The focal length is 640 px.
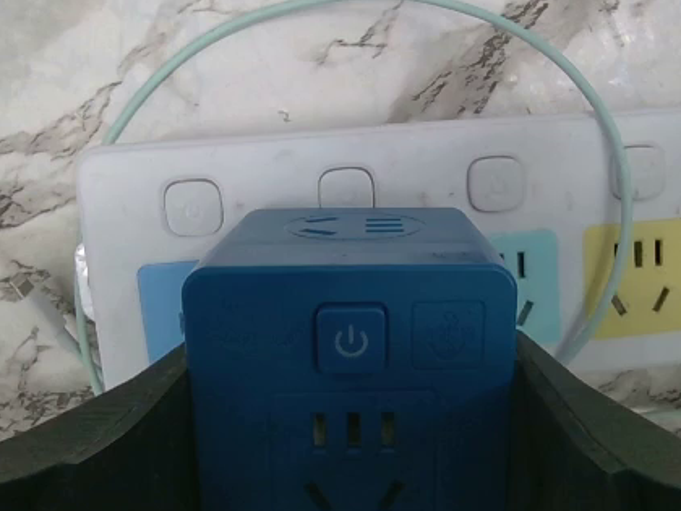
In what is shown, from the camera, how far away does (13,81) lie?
0.709 ft

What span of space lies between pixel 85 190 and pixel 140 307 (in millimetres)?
37

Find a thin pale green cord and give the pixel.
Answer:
(581, 80)

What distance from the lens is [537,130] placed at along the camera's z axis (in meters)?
0.185

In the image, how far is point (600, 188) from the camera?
18.3cm

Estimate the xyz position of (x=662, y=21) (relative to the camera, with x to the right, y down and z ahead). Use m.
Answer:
(0.109, -0.079, 0.206)

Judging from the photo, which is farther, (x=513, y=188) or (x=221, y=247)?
(x=513, y=188)

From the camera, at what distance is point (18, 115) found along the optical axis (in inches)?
8.56

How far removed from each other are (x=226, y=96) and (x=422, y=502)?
14.8cm

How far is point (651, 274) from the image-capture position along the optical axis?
186 mm

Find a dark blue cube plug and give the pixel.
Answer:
[347,386]

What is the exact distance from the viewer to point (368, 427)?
4.55 inches

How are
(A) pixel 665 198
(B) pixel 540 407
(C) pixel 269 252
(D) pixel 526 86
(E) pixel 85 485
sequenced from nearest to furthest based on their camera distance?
(E) pixel 85 485 < (B) pixel 540 407 < (C) pixel 269 252 < (A) pixel 665 198 < (D) pixel 526 86

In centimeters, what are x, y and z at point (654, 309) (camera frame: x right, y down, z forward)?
(9.6, 1.6, 18.7)

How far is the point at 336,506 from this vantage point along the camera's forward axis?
0.389 feet

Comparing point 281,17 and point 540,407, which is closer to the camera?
point 540,407

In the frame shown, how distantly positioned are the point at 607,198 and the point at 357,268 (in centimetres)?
10.7

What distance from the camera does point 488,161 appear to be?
0.611 ft

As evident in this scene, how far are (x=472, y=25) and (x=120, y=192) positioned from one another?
0.123 metres
